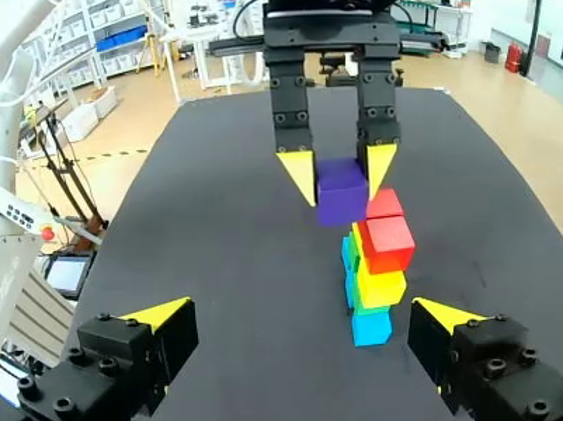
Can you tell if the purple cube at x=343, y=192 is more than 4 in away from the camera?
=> Yep
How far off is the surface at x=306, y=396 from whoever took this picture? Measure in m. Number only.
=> 0.225
